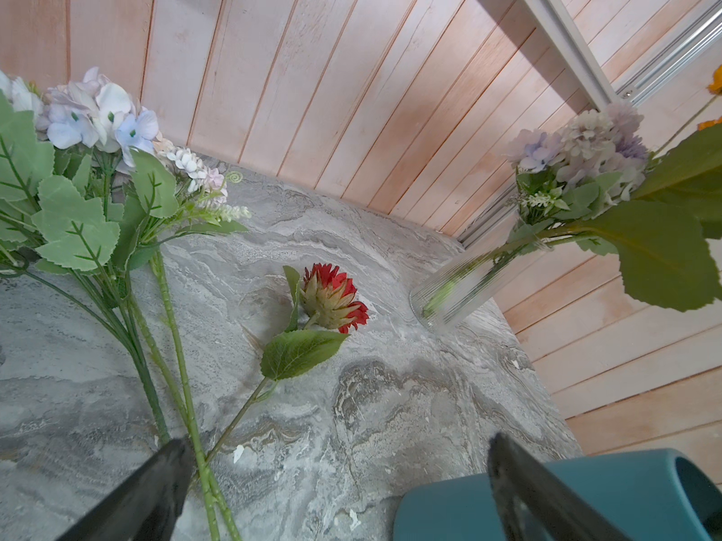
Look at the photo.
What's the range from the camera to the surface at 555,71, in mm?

about 585 mm

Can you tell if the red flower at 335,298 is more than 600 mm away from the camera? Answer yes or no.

no

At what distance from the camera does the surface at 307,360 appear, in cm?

about 27.3 cm

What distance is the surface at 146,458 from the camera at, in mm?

about 201 mm

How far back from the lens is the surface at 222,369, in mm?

about 268 mm

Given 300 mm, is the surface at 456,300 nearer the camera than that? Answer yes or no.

no

